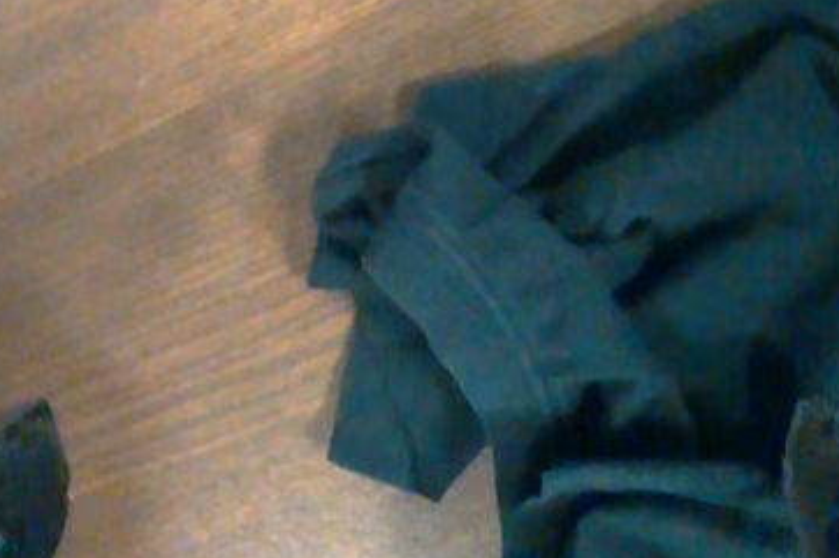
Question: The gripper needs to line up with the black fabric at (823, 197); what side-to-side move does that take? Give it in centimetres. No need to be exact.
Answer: 11 cm to the right

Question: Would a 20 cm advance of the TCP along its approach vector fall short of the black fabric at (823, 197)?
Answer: no

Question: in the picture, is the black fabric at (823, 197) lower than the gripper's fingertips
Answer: no

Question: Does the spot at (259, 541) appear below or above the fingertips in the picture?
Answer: below

